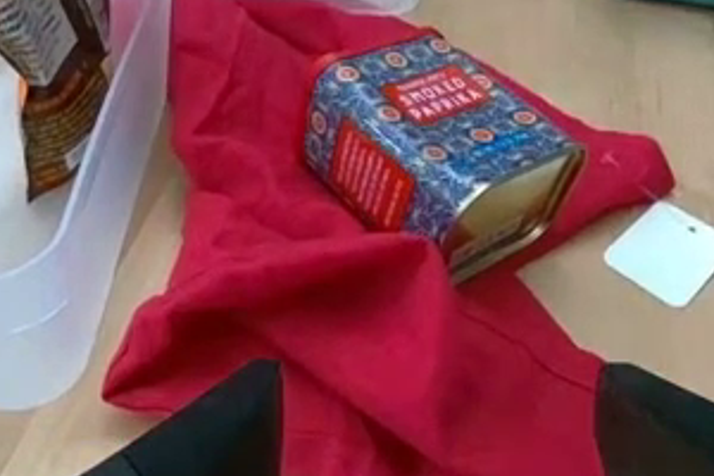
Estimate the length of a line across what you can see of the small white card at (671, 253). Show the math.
Actual span ≈ 3.8 cm
Edge pixels: (625, 222), (710, 279)
Span in the image = √((710 − 625)² + (279 − 222)²) = 102 px
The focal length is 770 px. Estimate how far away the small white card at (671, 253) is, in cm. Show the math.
Depth = focal length × actual span / span in the image = 770 × 3.8 / 102 = 28.7 cm
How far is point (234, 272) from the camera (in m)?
0.21
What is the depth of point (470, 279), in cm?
27.1
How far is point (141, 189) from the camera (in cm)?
29.4
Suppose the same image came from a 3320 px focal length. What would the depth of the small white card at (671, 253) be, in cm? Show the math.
Depth = focal length × actual span / span in the image = 3320 × 3.8 / 102 = 123.7 cm
